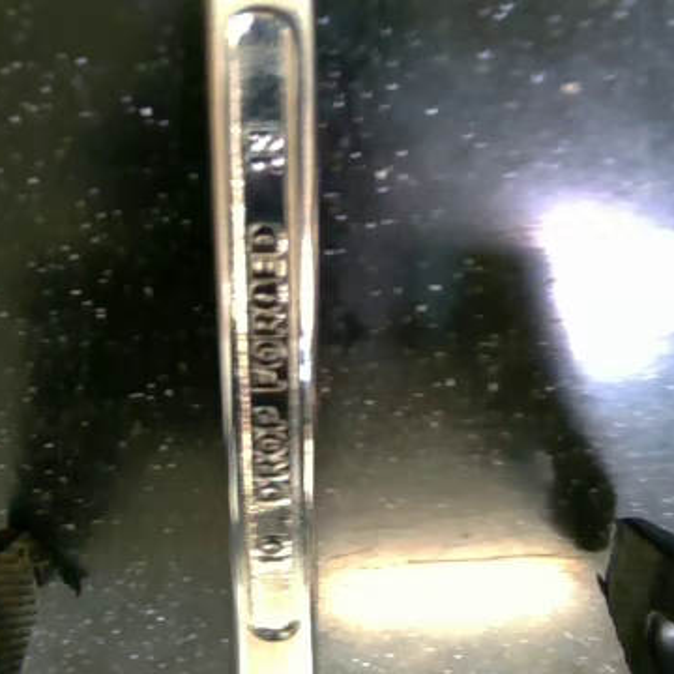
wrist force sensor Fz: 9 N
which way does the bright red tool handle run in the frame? The handle is silver, not red, and it runs top to bottom.
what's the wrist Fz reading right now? 9 N
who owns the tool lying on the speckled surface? Can't tell who owns it from a photo.
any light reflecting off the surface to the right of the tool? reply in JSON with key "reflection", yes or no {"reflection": "yes"}
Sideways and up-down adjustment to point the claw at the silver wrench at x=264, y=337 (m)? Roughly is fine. Left: 0.01 m, up: 0.04 m.
